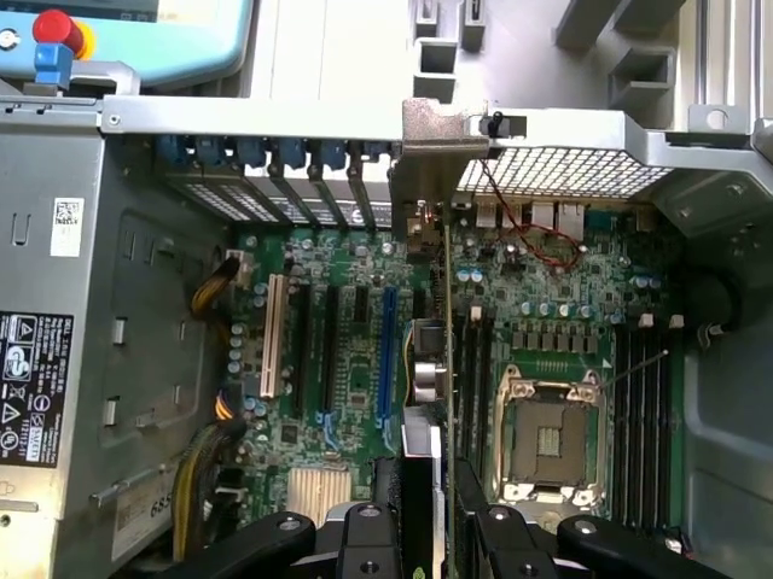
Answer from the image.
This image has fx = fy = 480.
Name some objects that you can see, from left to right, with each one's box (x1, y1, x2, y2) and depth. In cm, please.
- red emergency stop button: [33, 10, 86, 55], 33.4 cm
- green motherboard: [223, 211, 682, 527], 32.8 cm

